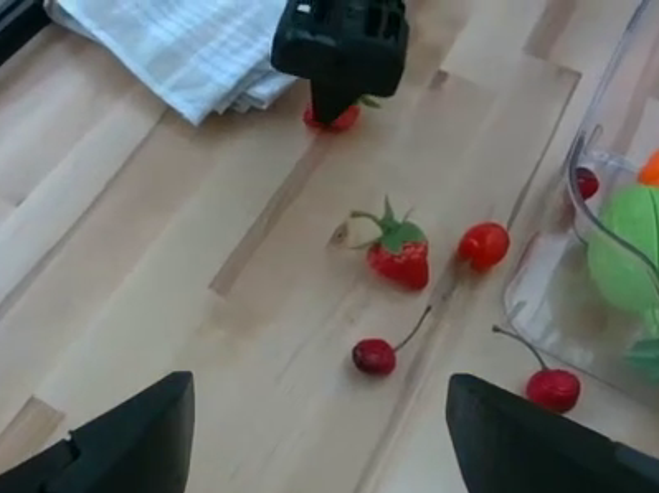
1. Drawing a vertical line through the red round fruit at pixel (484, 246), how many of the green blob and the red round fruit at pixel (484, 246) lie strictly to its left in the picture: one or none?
none
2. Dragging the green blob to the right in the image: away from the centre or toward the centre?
away from the centre
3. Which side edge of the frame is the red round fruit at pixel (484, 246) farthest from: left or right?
left
